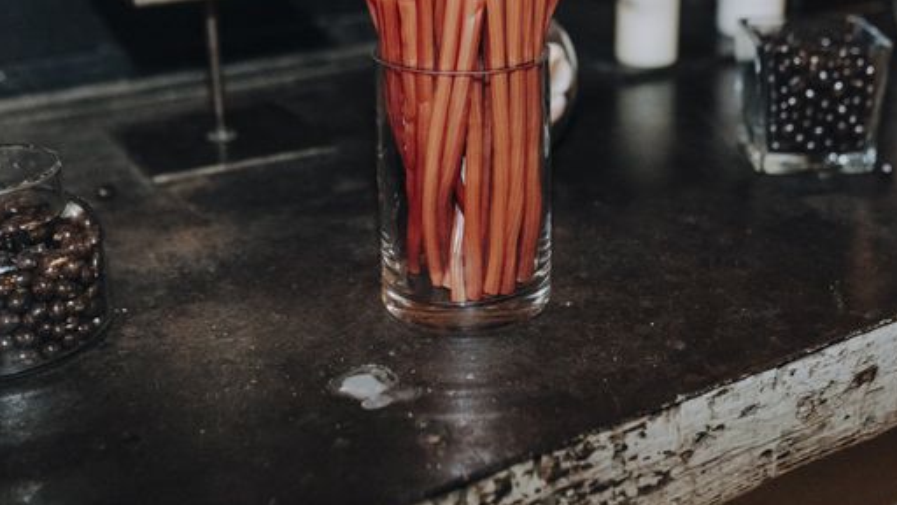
Given the glass jar at (463,195) and the black metal candle holder at (219,123), return the one closer to the camera.
glass jar
How far does the camera sit from the black candy in square vase at (813,93) in centimeters? A rough figure will do.
129
For this image, determine the depth of point (430,407). Report lengths in centimeters. A rough figure will do.
101
